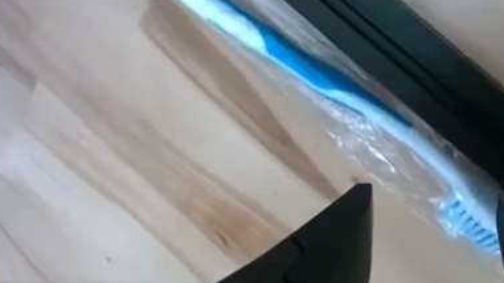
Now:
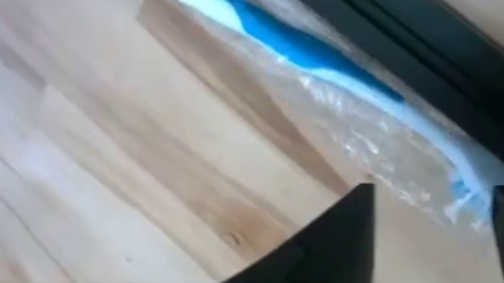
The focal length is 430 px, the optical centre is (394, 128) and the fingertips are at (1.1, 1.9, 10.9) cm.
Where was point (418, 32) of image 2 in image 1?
[420, 61]
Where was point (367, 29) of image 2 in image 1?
[373, 54]
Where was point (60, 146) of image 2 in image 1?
[45, 144]
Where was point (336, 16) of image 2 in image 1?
[344, 39]
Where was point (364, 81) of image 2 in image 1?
[374, 105]
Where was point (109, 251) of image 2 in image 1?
[88, 250]
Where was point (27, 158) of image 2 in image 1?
[6, 154]
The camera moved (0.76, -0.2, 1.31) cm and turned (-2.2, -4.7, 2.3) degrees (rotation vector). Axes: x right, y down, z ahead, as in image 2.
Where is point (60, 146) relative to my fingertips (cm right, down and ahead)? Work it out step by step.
Match in image 1: (45, 144)
Lens distortion: small
With the camera's turn undone = (45, 144) rotated by (2.2, 4.7, -2.3) degrees = (101, 139)
Parallax in x = 101 - 60 = 41 px
Pixels from centre = 101 - 394 = -293 px
Depth = (focal length × move right - pixels from centre × move ahead) / parallax = (430 × 0.76 - (-293) × 1.31) / 41 = (326.8 - (-383.83)) / 41 = 710.63 / 41 = 17.3 cm
Right of the camera ≈ -13.6 cm
Down from the camera ≈ 0.7 cm
From the fingertips = (right, down, depth) - fingertips = (-13.6, 0.7, 17.3) - (1.1, 1.9, 10.9) = (-14.7, -1.2, 6.4) cm
Between the fingers? no
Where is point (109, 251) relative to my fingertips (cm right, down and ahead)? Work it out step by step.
Match in image 1: (88, 250)
Lens distortion: small
With the camera's turn undone = (88, 250) rotated by (2.2, 4.7, -2.3) degrees = (145, 237)
Parallax in x = 145 - 109 = 36 px
Pixels from centre = 145 - 394 = -249 px
Depth = (focal length × move right - pixels from centre × move ahead) / parallax = (430 × 0.76 - (-249) × 1.31) / 36 = (326.8 - (-326.19)) / 36 = 652.99 / 36 = 18.1 cm
Right of the camera ≈ -12.1 cm
Down from the camera ≈ 5.3 cm
From the fingertips = (right, down, depth) - fingertips = (-12.1, 5.3, 18.1) - (1.1, 1.9, 10.9) = (-13.2, 3.4, 7.2) cm
Between the fingers? no
